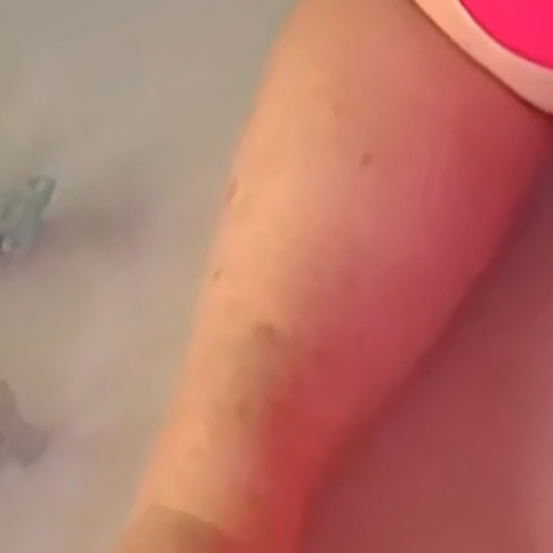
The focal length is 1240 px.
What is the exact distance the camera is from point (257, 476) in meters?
0.34

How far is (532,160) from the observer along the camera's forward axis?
434mm

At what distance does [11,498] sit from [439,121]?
0.607 ft

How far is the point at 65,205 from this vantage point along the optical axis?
1.493 feet

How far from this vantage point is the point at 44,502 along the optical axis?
0.41 m

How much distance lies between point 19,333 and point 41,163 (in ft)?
0.22

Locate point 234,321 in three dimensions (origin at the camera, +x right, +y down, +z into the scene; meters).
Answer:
(-0.013, 0.013, 0.376)

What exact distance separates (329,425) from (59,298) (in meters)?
0.12

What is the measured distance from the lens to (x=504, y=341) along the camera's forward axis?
1.410 ft

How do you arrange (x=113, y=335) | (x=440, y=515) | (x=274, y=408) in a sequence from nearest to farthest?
(x=274, y=408)
(x=440, y=515)
(x=113, y=335)

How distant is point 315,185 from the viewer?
390 millimetres

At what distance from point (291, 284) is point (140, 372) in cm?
8.0

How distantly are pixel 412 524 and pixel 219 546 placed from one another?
8.5cm

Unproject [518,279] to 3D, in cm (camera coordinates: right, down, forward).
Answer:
(8.5, 0.1, 44.1)

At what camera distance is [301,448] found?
1.190ft

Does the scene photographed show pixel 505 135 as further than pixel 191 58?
No

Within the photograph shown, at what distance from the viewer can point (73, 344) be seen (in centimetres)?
43.4

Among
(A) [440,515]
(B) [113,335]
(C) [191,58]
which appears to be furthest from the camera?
(C) [191,58]

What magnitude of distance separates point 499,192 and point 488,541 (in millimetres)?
115

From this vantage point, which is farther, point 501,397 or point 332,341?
point 501,397

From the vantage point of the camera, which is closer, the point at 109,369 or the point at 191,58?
the point at 109,369

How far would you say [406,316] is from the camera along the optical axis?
39.7cm

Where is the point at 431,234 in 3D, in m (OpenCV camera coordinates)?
(0.050, -0.014, 0.400)
